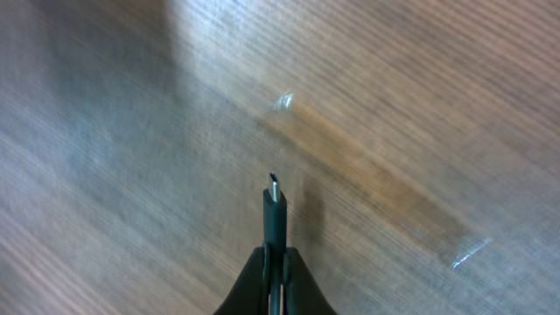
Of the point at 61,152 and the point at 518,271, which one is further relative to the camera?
the point at 61,152

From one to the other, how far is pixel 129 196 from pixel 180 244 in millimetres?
33

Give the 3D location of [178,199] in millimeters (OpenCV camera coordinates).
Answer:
(-43, 18, 124)

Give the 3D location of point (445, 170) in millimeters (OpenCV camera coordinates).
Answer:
(59, 5, 99)

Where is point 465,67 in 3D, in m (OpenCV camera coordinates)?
(0.062, -0.029, 0.093)

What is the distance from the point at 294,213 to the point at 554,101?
94 millimetres

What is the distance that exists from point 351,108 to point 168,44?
3.01 inches

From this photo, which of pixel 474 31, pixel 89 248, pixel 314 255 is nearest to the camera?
pixel 474 31

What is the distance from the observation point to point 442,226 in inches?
4.04

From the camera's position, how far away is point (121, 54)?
0.388 ft

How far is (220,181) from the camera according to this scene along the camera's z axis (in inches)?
4.66

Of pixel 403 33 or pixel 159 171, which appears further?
pixel 159 171

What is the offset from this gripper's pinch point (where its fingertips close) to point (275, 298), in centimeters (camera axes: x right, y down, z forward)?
(0.0, 1.3, 0.0)

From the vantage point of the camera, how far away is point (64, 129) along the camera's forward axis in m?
0.131

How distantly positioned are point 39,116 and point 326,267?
148mm

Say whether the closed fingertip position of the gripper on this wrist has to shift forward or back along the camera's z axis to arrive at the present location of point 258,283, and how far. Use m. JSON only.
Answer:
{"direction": "back", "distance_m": 0.027}

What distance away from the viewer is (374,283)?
0.112 m

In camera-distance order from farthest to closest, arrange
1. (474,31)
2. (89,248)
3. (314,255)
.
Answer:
(89,248), (314,255), (474,31)

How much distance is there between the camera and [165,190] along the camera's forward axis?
125 millimetres

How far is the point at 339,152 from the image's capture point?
106 mm

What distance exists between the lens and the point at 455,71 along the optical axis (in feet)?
0.306

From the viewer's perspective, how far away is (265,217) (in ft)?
0.349

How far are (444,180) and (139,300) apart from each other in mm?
147

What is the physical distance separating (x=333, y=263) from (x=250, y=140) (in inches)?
2.35

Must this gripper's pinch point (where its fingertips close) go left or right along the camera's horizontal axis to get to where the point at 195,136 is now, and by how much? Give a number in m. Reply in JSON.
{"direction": "left", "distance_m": 0.034}

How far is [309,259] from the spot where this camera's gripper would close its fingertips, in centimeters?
2.6

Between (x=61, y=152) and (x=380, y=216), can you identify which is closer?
(x=380, y=216)
